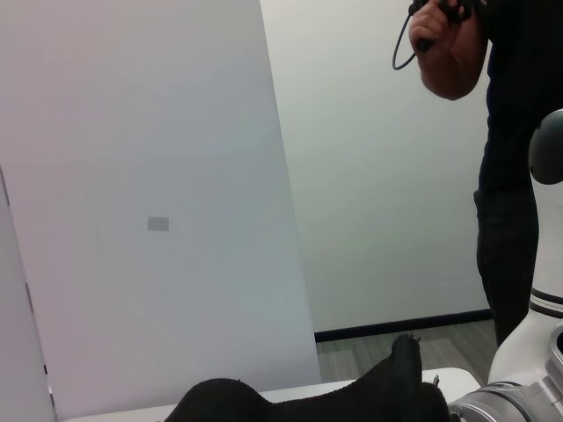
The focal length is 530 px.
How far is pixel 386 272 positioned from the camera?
286.6 cm

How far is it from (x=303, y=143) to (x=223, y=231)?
6.281ft

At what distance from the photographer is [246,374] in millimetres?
816

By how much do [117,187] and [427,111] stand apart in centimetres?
217.1

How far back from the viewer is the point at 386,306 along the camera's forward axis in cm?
292.2

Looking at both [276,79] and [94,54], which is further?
[276,79]

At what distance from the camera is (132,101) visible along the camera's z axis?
30.30 inches

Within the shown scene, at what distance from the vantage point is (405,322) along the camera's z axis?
2.979 metres

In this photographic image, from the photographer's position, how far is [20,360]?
75.0 centimetres

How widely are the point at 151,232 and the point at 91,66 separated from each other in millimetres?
250

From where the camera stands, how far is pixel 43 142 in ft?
2.526

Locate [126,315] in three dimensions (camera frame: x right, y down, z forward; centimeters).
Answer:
(-22.2, 15.2, 80.2)

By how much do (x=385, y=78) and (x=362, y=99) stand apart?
0.146 metres

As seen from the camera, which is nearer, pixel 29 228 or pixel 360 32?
pixel 29 228

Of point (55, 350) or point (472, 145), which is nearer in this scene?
point (55, 350)

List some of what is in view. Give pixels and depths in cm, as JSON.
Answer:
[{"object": "person", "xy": [514, 176], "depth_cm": 117.8}]

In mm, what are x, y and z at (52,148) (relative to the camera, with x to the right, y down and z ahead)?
(-318, -94, 771)

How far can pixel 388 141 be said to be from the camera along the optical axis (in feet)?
8.807
